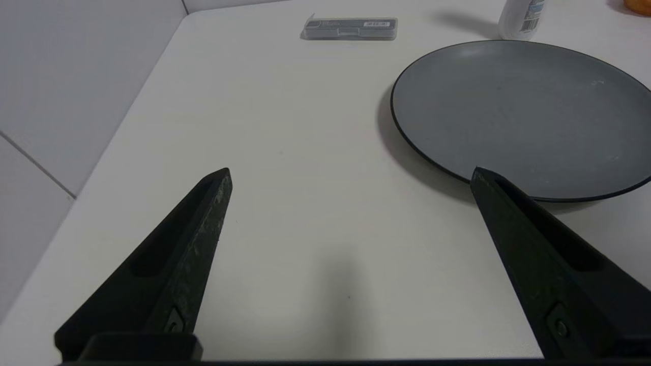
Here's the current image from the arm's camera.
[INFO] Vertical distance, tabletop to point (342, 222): 0.0 centimeters
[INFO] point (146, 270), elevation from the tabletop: 15.7 centimeters
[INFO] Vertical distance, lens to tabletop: 22.4 centimeters
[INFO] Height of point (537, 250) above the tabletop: 14.3 centimeters
